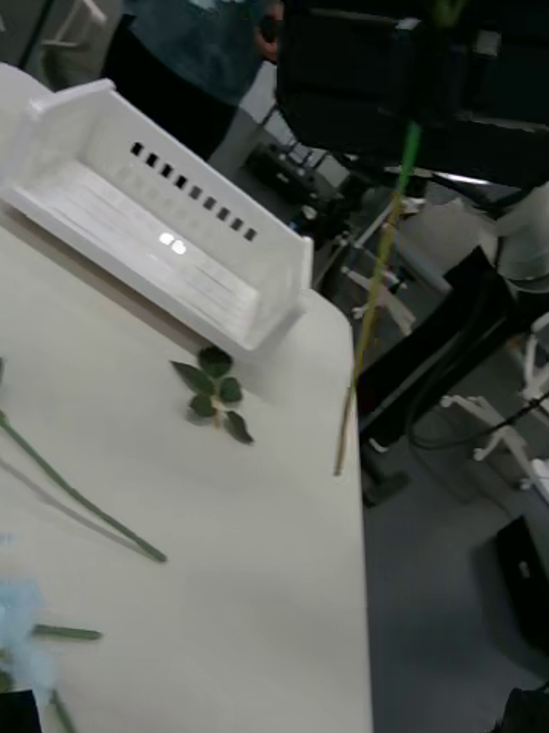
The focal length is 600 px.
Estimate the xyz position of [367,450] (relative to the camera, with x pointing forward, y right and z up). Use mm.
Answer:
(2586, 404, -368)

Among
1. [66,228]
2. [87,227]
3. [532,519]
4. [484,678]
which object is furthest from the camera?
[532,519]

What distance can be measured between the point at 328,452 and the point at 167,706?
0.42m

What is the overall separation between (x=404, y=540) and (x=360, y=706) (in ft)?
6.25

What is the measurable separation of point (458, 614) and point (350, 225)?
1.54 meters

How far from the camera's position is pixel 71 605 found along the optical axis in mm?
391

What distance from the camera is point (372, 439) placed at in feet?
8.50

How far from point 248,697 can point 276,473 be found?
262 mm

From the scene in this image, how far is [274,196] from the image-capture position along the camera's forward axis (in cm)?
470.4

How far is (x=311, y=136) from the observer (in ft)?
0.81

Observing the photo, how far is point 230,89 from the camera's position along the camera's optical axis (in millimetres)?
1540

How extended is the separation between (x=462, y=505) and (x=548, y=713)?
114.19 inches

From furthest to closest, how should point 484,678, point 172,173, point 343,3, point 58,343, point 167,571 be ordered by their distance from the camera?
point 484,678 → point 172,173 → point 58,343 → point 167,571 → point 343,3

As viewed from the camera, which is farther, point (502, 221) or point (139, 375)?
point (139, 375)

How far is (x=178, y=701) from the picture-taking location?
38.8 cm

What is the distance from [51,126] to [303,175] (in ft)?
14.99

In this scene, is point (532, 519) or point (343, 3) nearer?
point (343, 3)

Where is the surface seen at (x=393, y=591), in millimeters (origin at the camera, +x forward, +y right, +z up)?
(2042, 417, -788)

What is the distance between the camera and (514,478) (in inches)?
138.07

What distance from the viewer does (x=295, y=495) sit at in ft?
2.12

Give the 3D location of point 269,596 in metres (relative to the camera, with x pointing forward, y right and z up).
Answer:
(0.511, -0.004, -0.201)

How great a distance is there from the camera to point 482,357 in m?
2.34

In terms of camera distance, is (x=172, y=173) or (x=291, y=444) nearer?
(x=291, y=444)
